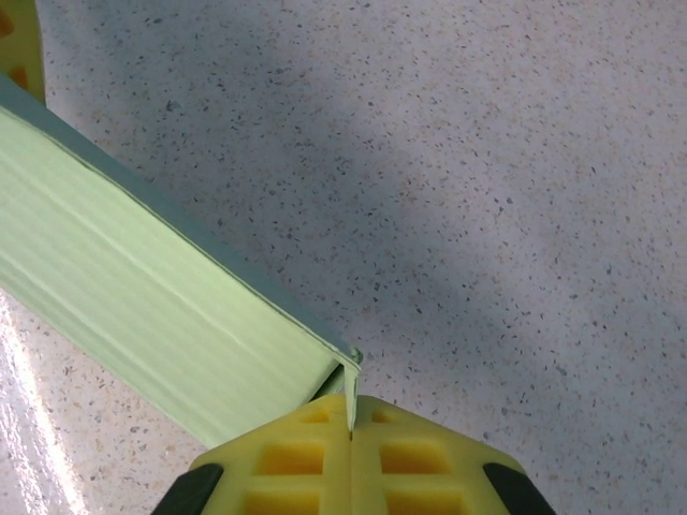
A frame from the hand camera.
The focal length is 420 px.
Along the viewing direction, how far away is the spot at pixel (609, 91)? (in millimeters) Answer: 305 mm
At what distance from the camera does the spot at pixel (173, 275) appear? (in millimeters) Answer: 104 mm
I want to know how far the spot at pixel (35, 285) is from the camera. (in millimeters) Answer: 117 mm
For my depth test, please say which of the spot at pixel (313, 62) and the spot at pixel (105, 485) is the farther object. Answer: the spot at pixel (313, 62)
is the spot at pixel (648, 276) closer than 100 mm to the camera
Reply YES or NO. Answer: NO
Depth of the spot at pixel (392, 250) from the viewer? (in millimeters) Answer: 253 mm
